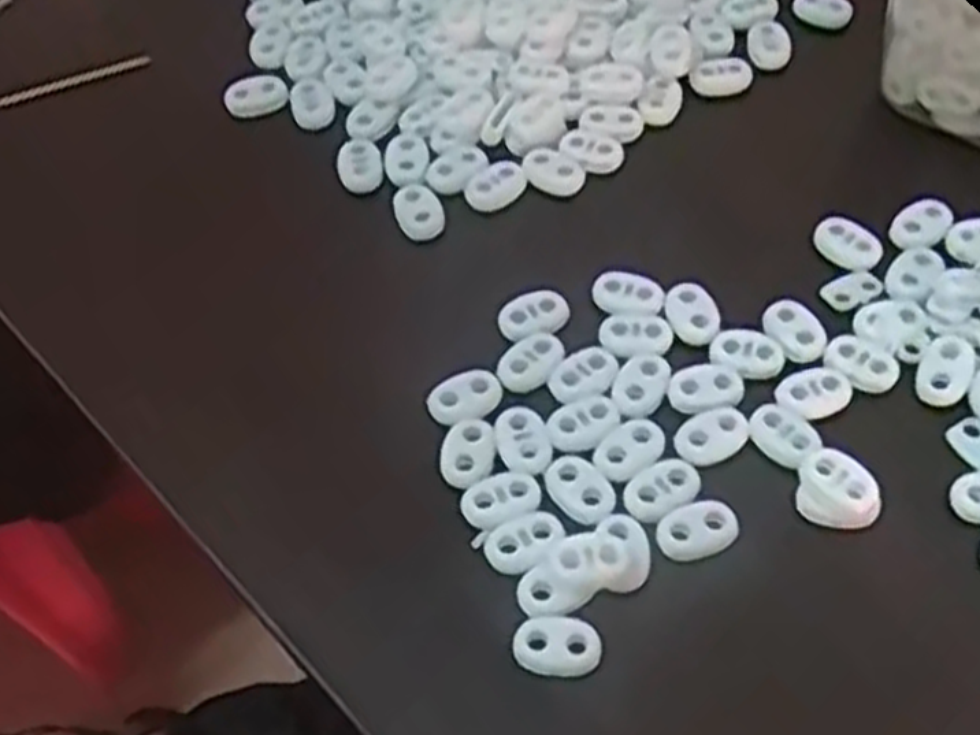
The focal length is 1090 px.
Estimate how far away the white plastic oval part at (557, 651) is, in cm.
28.4
